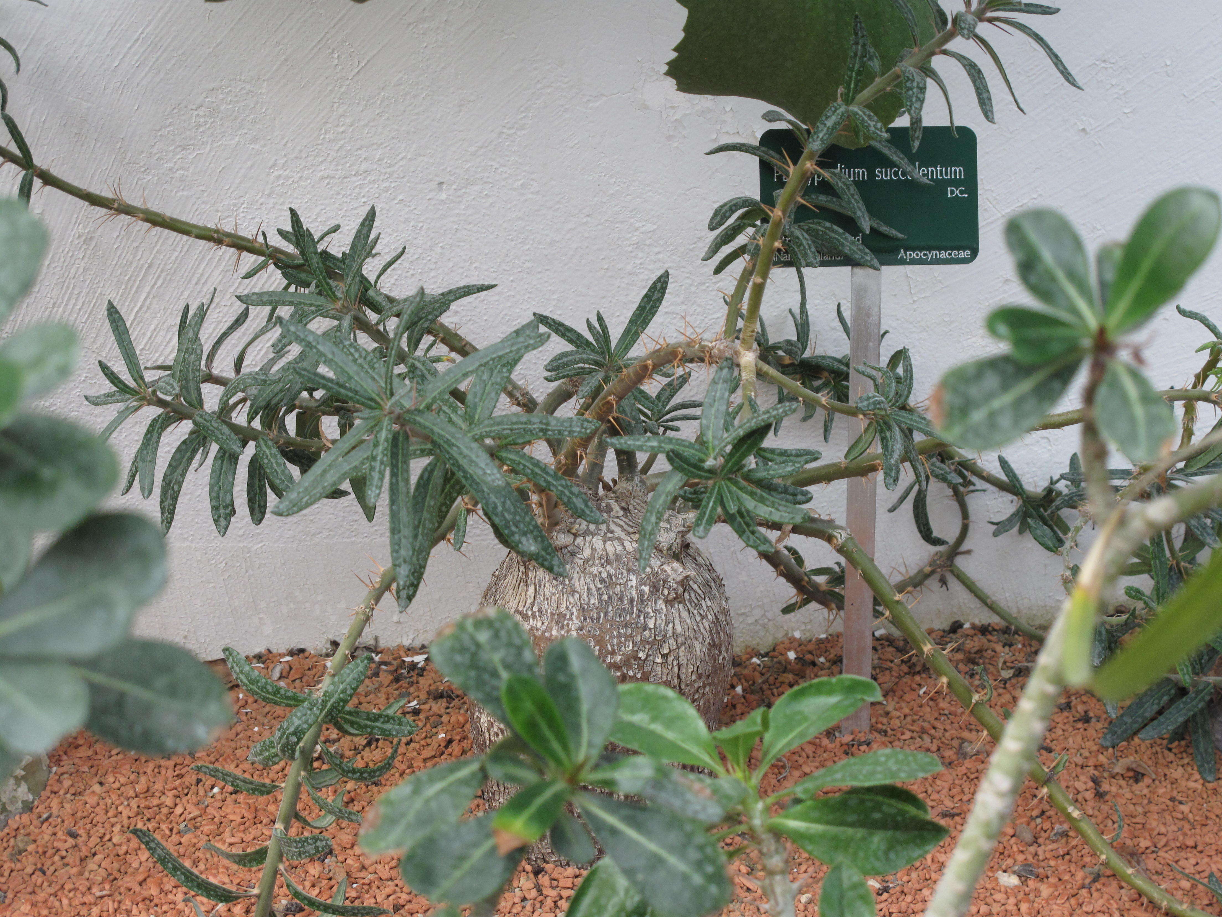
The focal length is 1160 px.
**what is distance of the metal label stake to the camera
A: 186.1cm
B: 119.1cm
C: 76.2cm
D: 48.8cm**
C: 76.2cm

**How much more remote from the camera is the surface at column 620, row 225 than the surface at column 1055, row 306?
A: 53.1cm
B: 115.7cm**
A: 53.1cm

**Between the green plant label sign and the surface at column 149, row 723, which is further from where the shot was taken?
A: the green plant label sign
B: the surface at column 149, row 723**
A: the green plant label sign

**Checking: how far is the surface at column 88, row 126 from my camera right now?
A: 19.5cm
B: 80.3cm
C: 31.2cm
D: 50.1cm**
B: 80.3cm

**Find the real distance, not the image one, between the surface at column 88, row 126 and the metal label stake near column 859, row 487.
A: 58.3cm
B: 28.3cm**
A: 58.3cm

